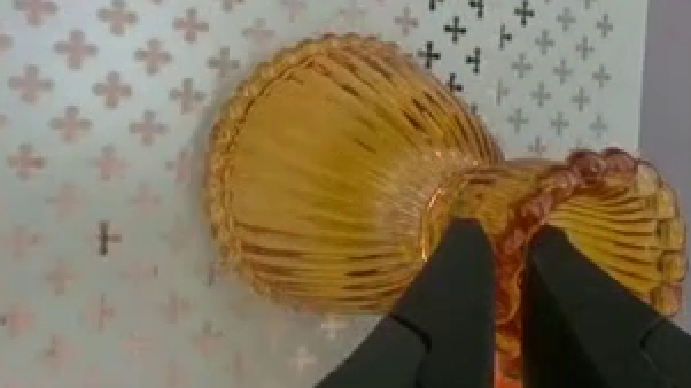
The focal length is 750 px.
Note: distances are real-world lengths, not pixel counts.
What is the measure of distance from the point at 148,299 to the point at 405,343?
0.12 meters

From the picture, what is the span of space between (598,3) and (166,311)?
15.6cm

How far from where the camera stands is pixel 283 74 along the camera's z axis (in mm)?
171

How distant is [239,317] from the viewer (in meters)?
0.19

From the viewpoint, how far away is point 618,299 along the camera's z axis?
7.7 cm

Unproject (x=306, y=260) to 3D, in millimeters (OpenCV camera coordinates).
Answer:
(-7, 13, 154)

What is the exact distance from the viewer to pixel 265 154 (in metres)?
0.16

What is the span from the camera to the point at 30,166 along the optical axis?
0.16 metres

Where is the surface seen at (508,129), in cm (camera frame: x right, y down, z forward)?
(4.8, -1.9, 21.4)

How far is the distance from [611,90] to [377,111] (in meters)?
0.11

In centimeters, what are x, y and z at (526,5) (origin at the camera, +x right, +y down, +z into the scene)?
(5.4, -5.6, 21.3)

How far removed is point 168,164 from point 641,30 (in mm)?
158

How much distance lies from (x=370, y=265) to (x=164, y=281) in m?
0.06

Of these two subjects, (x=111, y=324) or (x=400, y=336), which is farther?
(x=111, y=324)

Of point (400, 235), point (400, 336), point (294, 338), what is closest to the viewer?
point (400, 336)

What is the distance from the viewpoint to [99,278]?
0.17 metres

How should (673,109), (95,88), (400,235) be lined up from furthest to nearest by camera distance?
(673,109) > (95,88) > (400,235)

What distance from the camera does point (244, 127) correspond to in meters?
0.17

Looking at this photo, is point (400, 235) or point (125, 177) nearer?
point (400, 235)

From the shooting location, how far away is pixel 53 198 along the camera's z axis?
0.17 m

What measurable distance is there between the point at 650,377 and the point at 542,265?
0.03m

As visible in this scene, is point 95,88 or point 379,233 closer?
point 379,233

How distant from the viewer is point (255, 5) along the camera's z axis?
179 millimetres
